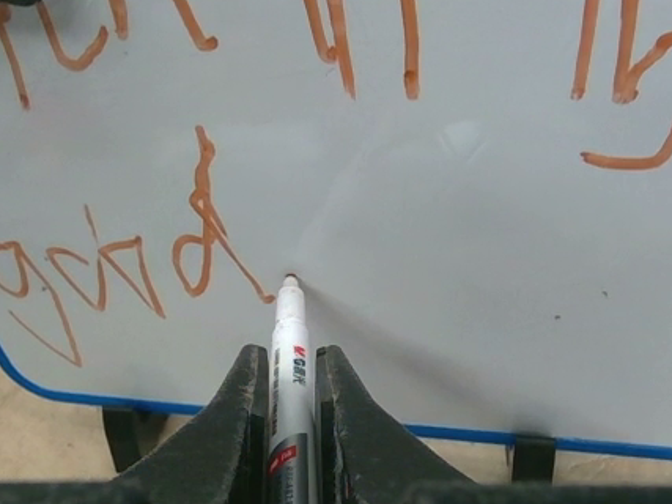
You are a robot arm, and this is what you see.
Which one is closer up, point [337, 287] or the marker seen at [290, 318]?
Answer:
The marker seen at [290, 318], it seems.
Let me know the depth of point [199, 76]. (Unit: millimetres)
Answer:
Close to 171 mm.
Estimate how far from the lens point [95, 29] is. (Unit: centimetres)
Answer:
Maybe 16.8 cm.
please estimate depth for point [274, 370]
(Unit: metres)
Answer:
Somewhere near 0.147 m.
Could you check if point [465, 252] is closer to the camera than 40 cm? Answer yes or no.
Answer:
Yes
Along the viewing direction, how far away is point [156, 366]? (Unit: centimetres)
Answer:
Roughly 24.9 cm from the viewpoint.
